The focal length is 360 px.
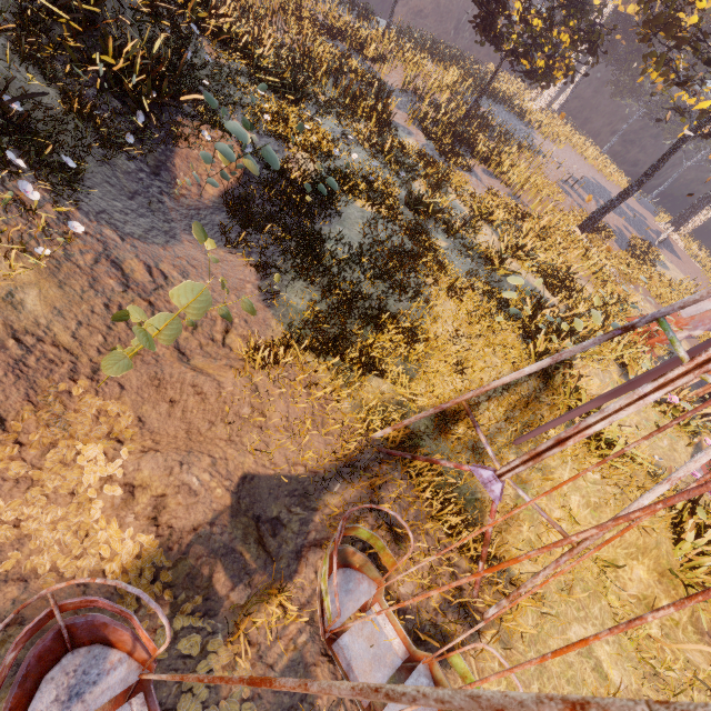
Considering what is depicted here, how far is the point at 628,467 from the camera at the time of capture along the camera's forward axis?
7.71 m

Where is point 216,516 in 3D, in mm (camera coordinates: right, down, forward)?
(-1707, 1965, 4352)

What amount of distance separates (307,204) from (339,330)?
4.52 m

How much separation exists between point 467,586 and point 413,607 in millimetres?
932

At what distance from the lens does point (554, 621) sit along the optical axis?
18.0 feet

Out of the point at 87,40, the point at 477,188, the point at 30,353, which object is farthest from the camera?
the point at 477,188

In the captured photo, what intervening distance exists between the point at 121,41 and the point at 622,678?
51.2 ft

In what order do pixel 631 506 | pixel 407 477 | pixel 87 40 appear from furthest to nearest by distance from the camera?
pixel 87 40 > pixel 407 477 > pixel 631 506

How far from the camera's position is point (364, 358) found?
741 centimetres

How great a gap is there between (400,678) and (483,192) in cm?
2128

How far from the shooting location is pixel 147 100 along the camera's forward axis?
812cm

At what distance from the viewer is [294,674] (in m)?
3.97

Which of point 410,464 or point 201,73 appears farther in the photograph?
point 201,73

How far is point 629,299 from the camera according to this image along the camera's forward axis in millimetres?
18969

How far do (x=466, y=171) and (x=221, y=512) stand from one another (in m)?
22.0

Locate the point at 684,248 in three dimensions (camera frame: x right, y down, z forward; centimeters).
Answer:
(3877, -1262, 4184)

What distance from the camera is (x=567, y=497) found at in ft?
23.5

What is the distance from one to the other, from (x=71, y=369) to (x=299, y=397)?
323cm

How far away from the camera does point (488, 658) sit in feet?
15.4

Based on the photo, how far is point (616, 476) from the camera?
296 inches

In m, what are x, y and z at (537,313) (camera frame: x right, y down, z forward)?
(5.53, -1.27, 10.83)

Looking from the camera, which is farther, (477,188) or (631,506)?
(477,188)

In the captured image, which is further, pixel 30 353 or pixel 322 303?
pixel 322 303
